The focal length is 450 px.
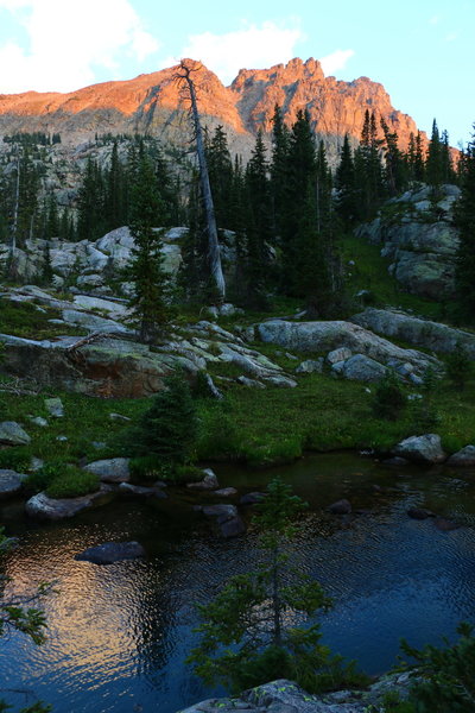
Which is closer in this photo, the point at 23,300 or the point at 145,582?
the point at 145,582

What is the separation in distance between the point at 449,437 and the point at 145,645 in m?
18.6

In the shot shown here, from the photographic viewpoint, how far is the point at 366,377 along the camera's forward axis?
1366 inches

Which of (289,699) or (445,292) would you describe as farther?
(445,292)

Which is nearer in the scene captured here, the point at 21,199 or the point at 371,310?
the point at 371,310

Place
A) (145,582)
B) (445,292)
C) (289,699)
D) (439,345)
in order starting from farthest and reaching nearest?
(445,292) → (439,345) → (145,582) → (289,699)

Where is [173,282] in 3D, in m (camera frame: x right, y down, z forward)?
(-7.38, -8.62, 52.38)

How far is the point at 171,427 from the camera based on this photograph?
1880 cm

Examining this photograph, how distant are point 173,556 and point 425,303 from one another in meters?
53.0

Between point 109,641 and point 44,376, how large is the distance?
745 inches

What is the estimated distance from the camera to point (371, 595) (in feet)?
35.9

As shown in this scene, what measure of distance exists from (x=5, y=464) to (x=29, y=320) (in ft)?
47.4

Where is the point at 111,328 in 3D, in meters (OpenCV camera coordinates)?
(-8.75, -1.93, 31.19)

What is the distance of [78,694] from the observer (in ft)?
26.0

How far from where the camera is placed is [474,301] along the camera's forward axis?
4538 cm

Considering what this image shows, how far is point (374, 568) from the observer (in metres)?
12.1

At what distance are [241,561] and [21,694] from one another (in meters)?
5.91

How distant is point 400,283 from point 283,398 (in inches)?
1582

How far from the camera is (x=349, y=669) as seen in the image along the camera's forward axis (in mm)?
7266

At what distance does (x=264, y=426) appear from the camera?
80.3 ft

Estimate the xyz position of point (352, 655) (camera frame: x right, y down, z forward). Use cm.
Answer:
(225, 587, 887)

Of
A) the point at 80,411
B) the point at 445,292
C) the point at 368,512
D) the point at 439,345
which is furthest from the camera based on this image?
the point at 445,292

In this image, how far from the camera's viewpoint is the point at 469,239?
47.7m
